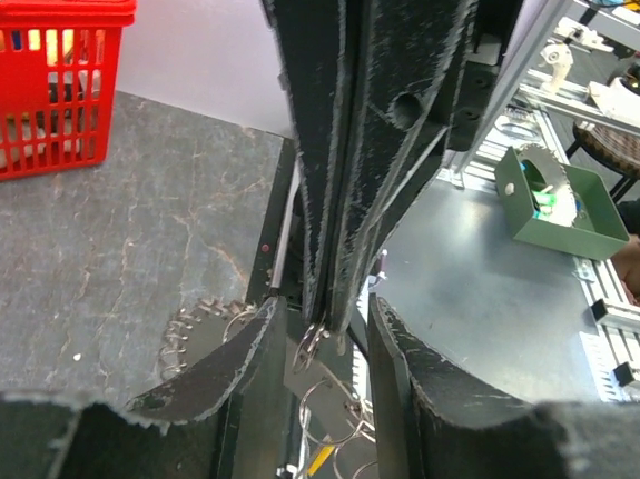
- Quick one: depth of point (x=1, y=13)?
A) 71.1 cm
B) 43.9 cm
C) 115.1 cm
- B
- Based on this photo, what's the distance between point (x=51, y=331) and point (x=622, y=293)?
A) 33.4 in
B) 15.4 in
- A
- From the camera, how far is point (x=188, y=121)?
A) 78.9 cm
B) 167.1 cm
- A
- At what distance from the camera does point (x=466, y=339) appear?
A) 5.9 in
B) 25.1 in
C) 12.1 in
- B
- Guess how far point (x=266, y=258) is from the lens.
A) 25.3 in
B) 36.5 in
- A
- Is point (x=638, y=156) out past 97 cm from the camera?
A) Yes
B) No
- A
